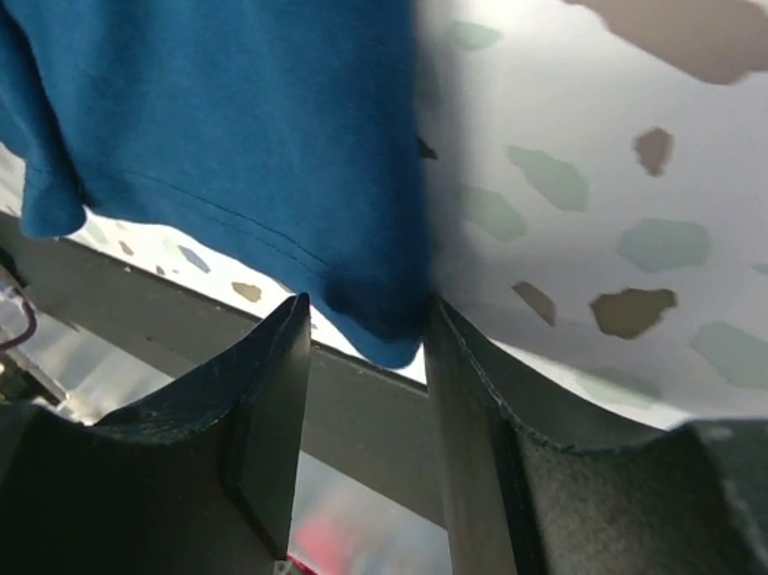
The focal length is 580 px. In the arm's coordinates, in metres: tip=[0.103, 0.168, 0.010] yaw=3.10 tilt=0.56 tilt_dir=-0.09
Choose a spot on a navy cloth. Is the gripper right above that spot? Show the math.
Navy cloth: at (187, 43)
Going straight down, the gripper lands at: (366, 302)
Error right in the picture ~ -0.047 m
Error up in the picture ~ 0.058 m
Picture right, in the arm's axes = (cos(yaw), sin(yaw)) = (cos(3.10), sin(3.10)) = (-0.999, 0.042)
Picture up, in the arm's axes = (-sin(yaw), cos(yaw)) = (-0.042, -0.999)
Move = error right * picture right + error up * picture up = -0.047 * (-0.999, 0.042) + 0.058 * (-0.042, -0.999) = (0.045, -0.060) m
Target = tip + move = (0.103, 0.168) + (0.045, -0.060) = (0.148, 0.108) m
Distance to move = sqrt(0.045**2 + (-0.060)**2) = 0.075 m
Lined up (within 0.02 m)? 0.075 >= 0.02, so no
